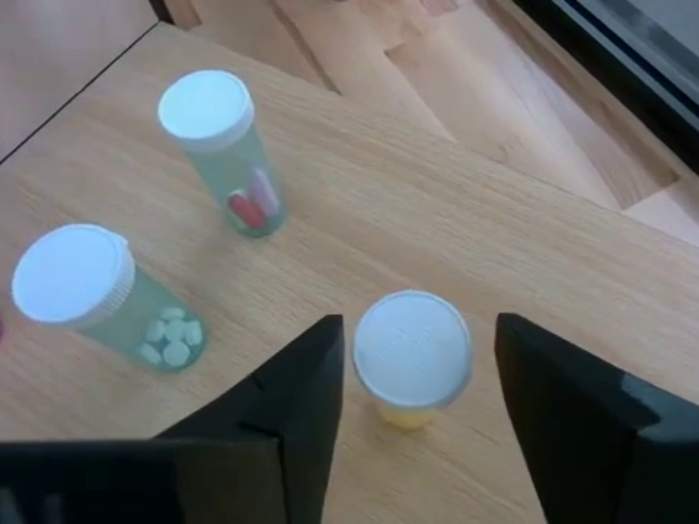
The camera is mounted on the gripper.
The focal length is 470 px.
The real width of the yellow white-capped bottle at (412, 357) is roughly 0.026 m.
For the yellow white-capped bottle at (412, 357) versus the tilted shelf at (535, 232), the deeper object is the tilted shelf.
